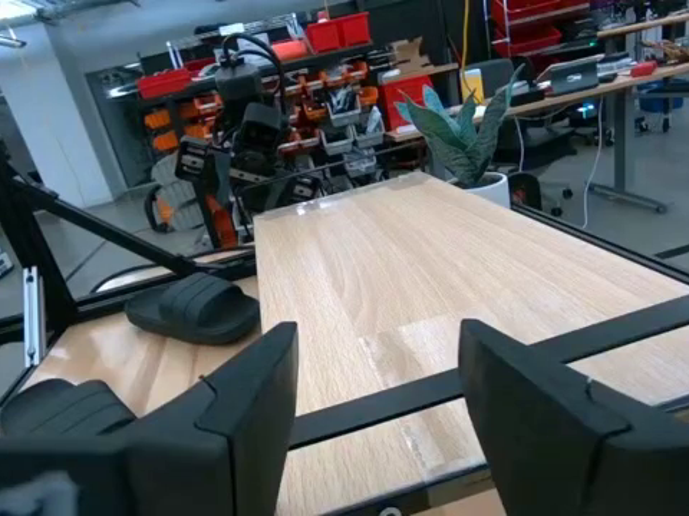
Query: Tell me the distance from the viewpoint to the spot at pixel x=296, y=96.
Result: Approximately 7.5 feet.
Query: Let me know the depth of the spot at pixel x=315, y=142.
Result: Close to 7.6 feet.
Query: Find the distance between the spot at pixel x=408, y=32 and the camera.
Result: Close to 16.3 feet.
